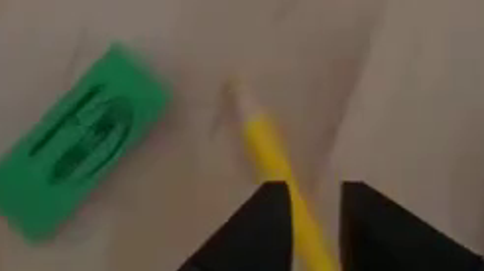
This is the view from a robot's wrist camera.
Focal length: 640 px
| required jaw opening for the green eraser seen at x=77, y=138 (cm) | 2 |
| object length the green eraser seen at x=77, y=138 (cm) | 5 |
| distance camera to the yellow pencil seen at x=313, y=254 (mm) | 173 |
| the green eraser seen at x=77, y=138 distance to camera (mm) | 155 |
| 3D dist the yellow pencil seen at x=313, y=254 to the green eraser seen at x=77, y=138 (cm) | 7 |
